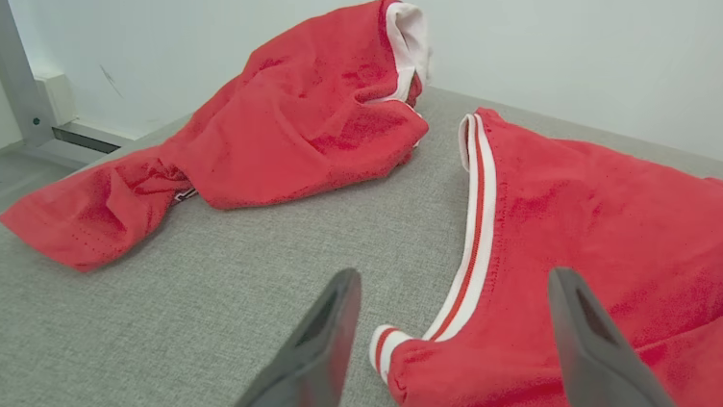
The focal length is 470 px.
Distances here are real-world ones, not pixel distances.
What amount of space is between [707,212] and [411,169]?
184mm

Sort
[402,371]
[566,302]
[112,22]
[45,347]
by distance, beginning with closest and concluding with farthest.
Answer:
1. [566,302]
2. [402,371]
3. [45,347]
4. [112,22]

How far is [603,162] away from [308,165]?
17.4 cm

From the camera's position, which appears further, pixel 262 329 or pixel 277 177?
pixel 277 177

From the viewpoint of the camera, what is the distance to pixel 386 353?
0.191 m

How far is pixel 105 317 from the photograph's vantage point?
0.229m

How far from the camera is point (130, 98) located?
91.2 cm

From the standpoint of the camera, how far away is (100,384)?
0.668 ft

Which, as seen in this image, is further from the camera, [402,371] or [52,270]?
[52,270]

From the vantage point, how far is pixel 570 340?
0.081 meters

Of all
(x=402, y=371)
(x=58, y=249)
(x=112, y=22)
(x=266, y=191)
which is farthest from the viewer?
(x=112, y=22)

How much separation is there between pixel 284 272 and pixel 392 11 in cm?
20.9

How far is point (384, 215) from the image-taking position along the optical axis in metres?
0.284

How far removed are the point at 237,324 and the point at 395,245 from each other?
0.296 ft

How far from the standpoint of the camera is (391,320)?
219 mm

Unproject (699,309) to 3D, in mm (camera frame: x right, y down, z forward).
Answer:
(156, 48, 190)

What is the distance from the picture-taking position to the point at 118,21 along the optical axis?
0.851 m

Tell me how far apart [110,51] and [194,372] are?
32.38 inches

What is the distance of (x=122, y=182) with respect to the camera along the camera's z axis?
27.7cm

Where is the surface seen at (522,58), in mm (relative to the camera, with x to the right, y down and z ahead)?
(212, -193, 622)

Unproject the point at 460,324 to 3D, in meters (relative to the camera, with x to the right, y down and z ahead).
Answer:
(0.045, 0.055, 0.207)

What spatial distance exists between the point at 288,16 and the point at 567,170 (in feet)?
1.888

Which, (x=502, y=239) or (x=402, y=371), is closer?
(x=402, y=371)
